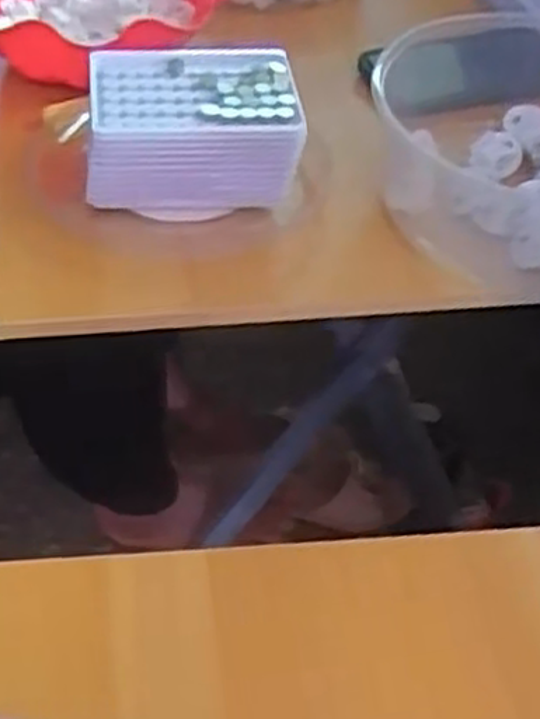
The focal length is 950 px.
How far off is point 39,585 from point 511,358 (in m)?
0.84

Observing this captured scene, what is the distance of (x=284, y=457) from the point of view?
35.25 inches

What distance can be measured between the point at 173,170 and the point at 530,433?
2.419ft

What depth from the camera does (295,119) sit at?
60.9cm

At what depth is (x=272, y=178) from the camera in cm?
62.9

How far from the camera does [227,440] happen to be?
3.768 ft

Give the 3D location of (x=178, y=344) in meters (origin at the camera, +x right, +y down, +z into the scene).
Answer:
(-0.107, -0.017, 1.101)

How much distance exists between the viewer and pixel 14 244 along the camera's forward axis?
0.60 m

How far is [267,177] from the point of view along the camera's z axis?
62.8 cm

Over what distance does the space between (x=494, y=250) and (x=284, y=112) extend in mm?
170

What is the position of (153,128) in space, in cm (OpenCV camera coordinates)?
(-7.4, -14.4, 60.4)

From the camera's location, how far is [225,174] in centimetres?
62.1

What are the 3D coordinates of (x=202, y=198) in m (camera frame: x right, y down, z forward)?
(-0.046, -0.105, 0.632)

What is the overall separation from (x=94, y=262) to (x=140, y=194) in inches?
2.44

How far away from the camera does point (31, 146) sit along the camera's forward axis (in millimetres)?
683

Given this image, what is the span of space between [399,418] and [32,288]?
0.75m

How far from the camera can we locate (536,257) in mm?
648
